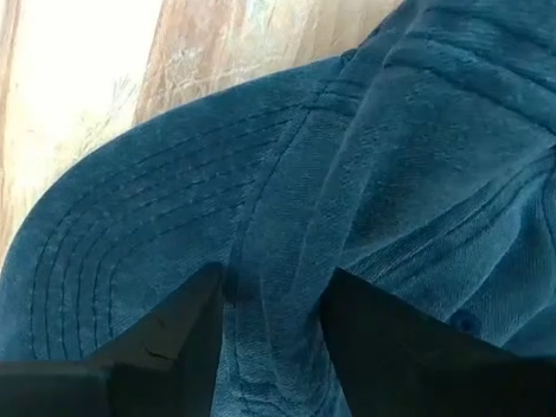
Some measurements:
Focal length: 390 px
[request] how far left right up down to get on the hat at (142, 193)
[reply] Slide 3.6 cm to the left and 2.0 cm up.
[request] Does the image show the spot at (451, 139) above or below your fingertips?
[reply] In the image, the spot at (451, 139) is above the fingertips.
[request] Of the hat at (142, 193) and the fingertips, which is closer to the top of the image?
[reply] The hat at (142, 193) is nearer the top of the image than the fingertips.
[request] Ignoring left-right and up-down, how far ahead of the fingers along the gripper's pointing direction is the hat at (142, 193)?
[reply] 1.2 cm along the approach axis.
